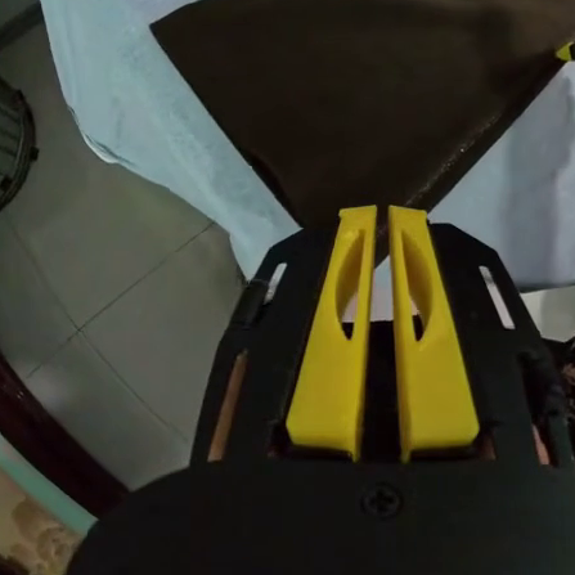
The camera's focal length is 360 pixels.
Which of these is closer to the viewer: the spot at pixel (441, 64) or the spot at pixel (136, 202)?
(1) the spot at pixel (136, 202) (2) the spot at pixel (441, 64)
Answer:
(2) the spot at pixel (441, 64)
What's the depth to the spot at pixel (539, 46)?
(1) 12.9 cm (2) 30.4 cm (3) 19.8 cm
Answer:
(2) 30.4 cm
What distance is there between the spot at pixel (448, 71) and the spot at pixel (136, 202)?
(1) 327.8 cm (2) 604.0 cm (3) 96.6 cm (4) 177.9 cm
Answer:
(3) 96.6 cm
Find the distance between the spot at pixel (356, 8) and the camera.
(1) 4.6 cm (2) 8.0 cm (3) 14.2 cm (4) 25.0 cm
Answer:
(4) 25.0 cm
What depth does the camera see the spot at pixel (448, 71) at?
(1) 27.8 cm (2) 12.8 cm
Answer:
(1) 27.8 cm
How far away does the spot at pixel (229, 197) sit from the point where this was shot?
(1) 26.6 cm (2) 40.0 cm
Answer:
(1) 26.6 cm
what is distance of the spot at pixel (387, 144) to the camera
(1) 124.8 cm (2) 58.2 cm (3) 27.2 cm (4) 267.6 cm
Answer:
(3) 27.2 cm
